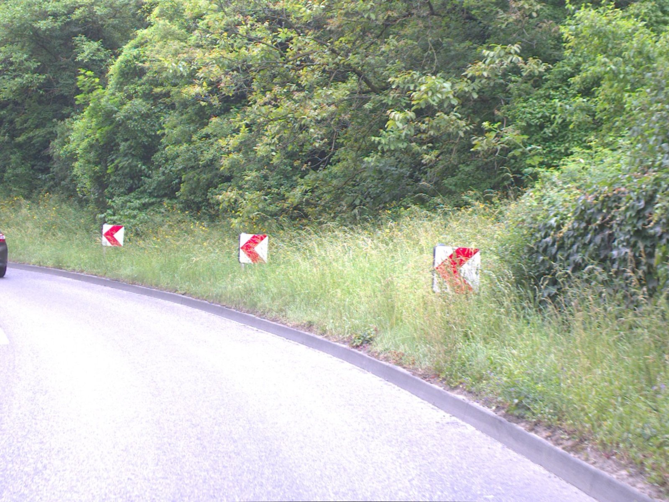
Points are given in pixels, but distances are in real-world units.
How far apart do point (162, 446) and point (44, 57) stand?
3815 cm

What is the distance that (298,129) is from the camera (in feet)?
99.4

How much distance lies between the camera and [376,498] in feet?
26.6

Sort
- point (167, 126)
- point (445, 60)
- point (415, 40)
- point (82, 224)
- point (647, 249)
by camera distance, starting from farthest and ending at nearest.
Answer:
point (82, 224) → point (167, 126) → point (445, 60) → point (415, 40) → point (647, 249)

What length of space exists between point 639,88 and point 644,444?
993 centimetres

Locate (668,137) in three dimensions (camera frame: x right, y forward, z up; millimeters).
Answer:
(2676, 11461, 901)

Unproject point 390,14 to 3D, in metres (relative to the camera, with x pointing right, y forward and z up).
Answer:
(1.06, 27.04, 4.44)

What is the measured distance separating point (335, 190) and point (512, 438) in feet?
64.3

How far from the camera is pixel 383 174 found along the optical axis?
27.0 metres

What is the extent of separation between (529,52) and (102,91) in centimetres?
2737

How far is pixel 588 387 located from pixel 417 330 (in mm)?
5305

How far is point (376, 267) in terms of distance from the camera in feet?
59.2

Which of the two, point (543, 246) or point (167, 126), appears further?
point (167, 126)

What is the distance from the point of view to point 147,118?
38.5m

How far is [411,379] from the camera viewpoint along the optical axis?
13.2 metres

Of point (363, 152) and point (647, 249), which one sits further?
point (363, 152)

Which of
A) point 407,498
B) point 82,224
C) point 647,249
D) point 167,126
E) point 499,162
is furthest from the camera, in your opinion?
point 82,224

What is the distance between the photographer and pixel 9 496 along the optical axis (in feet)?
26.6

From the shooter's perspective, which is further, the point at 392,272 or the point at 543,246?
the point at 392,272

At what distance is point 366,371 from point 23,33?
1335 inches

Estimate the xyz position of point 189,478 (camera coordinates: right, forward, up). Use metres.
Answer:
(-0.87, 8.65, -1.36)

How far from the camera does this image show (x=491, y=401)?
1036cm

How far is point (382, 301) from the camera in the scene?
1702 cm
